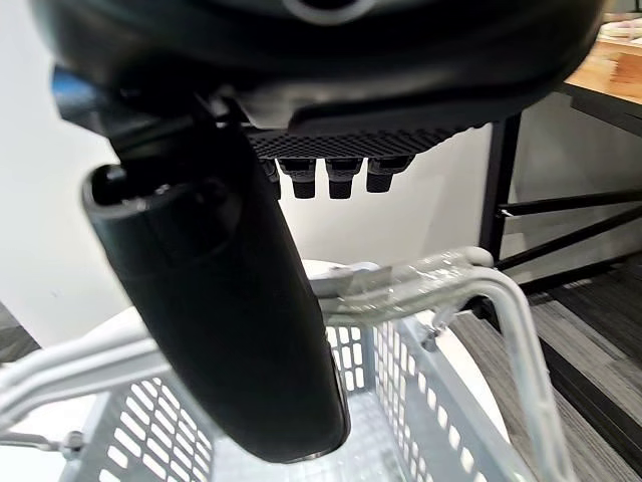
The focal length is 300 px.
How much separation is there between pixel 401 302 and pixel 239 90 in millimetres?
87

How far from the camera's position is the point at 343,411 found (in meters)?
0.091

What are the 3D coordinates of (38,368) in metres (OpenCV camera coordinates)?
(-0.111, 0.046, 0.118)

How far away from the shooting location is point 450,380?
204 mm

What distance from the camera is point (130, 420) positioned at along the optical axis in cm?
24.5

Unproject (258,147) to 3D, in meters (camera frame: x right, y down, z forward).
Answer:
(-0.016, -0.027, 0.081)

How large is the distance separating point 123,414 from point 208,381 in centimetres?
24.3

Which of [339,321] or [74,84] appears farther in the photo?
[339,321]

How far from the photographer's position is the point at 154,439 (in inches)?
10.22

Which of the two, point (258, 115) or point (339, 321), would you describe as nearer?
point (258, 115)

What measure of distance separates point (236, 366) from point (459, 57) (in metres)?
0.070

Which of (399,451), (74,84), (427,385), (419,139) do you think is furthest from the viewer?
(399,451)

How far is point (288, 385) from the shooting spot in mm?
72

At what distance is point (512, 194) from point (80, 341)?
2.946ft

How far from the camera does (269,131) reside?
0.207ft

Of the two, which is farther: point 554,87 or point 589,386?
point 589,386

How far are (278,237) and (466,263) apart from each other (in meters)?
0.088

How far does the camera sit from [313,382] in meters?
0.075

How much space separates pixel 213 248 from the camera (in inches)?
2.05

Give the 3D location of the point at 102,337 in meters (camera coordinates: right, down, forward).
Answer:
(-0.089, 0.036, 0.124)

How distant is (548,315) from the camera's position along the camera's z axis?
36.75 inches

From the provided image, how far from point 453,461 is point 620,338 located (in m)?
0.946

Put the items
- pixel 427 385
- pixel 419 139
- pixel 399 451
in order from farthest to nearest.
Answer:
pixel 399 451 > pixel 427 385 > pixel 419 139
